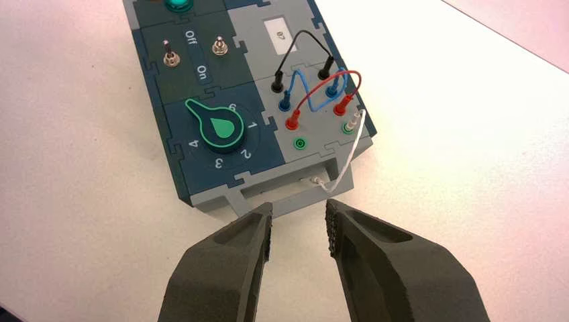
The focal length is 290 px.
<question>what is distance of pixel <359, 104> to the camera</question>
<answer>0.322m</answer>
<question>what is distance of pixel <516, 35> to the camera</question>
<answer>0.477m</answer>
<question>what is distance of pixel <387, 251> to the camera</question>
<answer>0.081m</answer>
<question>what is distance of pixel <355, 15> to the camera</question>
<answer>0.457m</answer>
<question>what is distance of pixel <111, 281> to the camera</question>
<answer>0.324m</answer>
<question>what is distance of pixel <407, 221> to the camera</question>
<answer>0.377m</answer>
